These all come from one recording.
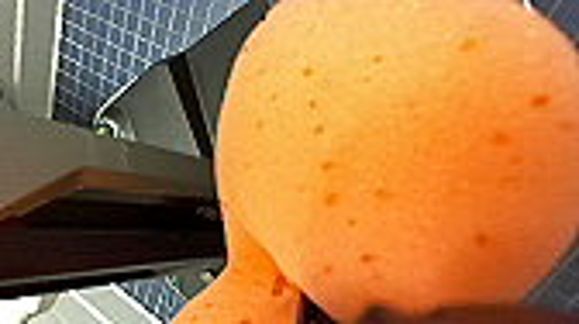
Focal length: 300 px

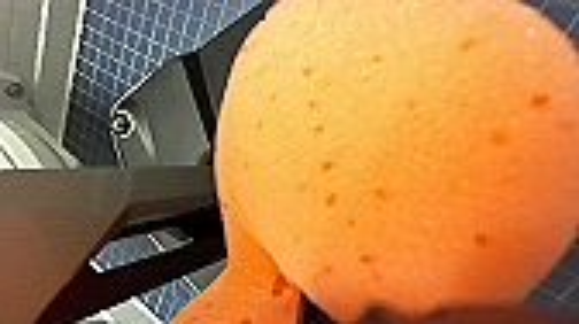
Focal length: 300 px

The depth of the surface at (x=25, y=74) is 94.6 centimetres.
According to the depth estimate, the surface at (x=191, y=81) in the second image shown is 52.4 centimetres from the camera.
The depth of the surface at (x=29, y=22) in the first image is 85.9 centimetres.
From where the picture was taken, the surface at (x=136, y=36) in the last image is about 89.1 centimetres away.
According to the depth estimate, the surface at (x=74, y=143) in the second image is 107.7 centimetres from the camera.
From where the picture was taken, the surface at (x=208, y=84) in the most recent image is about 54.9 centimetres away.
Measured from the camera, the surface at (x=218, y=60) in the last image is 53.5 centimetres away.
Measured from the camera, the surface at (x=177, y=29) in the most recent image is 83.1 centimetres away.
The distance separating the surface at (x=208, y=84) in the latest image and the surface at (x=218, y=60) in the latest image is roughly 4.7 centimetres.
